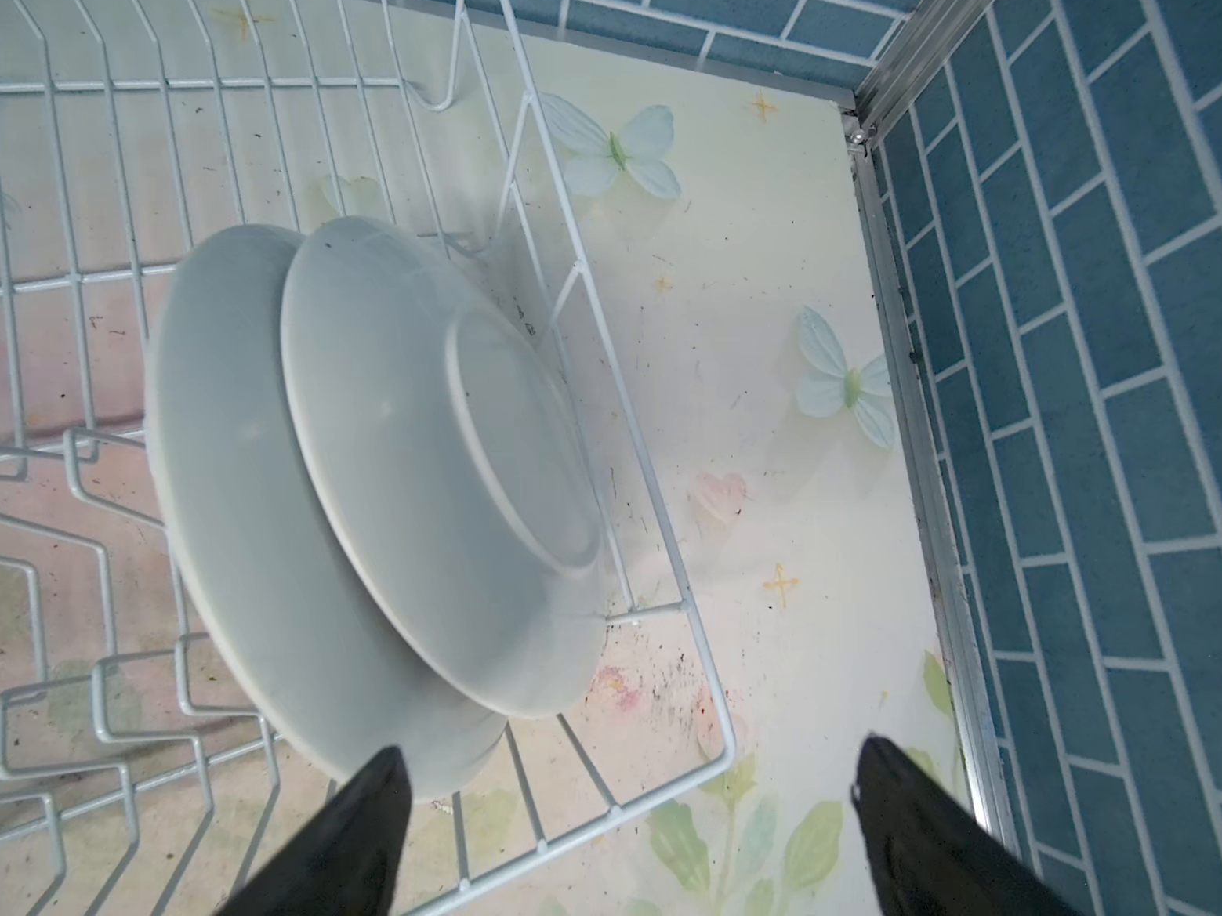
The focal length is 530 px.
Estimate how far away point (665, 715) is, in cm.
30.9
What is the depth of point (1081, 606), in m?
0.352
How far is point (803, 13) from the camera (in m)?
0.438
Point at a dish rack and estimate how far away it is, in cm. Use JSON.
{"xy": [89, 526], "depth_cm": 25.9}
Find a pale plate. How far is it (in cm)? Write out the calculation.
Position in the image: (444, 463)
Opposite edges: (378, 221), (515, 715)
Apparent span = sqrt((515 - 378)^2 + (715 - 221)^2) = 513 px
Physical span: about 16.8 cm
Distance = focal length * physical span / apparent span = 530 * 16.8 / 513 = 17.4 cm
